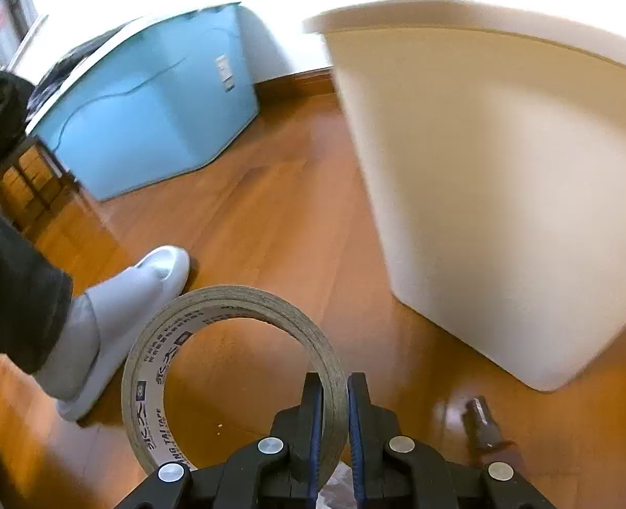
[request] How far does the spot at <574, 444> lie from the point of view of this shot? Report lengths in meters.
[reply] Maybe 0.148 meters.
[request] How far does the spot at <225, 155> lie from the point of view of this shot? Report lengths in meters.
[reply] Maybe 0.689 meters.
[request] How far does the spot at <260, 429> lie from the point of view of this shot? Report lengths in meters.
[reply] Maybe 0.241 meters.
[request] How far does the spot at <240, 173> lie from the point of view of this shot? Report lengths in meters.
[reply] Maybe 0.590 meters.
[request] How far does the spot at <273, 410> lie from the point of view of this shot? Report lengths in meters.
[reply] Maybe 0.251 meters.
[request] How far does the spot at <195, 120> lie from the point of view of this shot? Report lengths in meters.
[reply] Maybe 0.654 meters.
